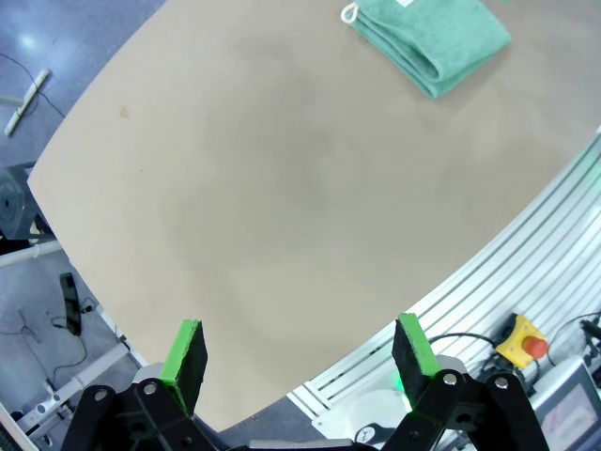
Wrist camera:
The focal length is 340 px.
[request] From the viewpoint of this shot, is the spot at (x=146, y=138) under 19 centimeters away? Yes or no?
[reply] no
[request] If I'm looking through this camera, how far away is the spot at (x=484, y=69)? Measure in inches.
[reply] 15.4 inches
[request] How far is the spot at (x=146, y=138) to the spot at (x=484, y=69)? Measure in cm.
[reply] 50.1 centimeters
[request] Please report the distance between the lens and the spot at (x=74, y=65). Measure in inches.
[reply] 54.4 inches
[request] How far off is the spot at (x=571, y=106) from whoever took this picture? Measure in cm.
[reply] 37.5 centimeters
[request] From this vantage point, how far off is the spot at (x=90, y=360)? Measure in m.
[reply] 1.606 meters
